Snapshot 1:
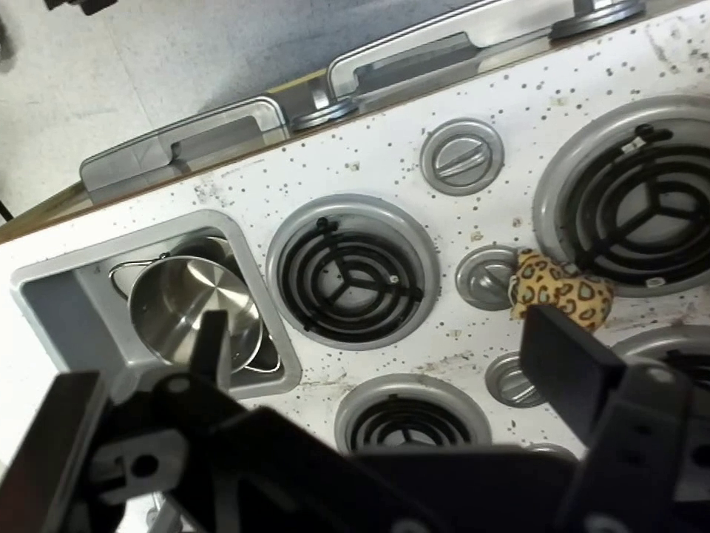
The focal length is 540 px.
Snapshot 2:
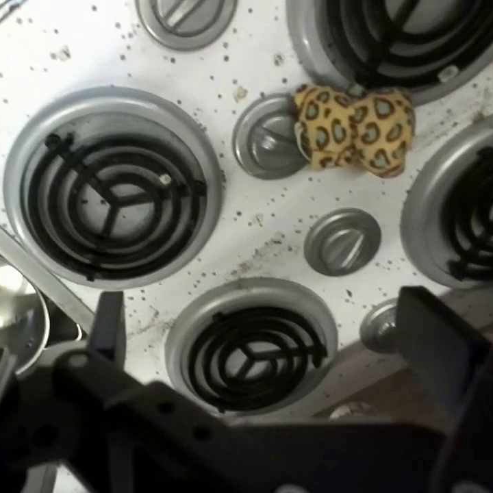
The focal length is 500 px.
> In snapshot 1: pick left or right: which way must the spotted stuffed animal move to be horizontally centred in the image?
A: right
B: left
B
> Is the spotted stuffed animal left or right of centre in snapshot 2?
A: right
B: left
A
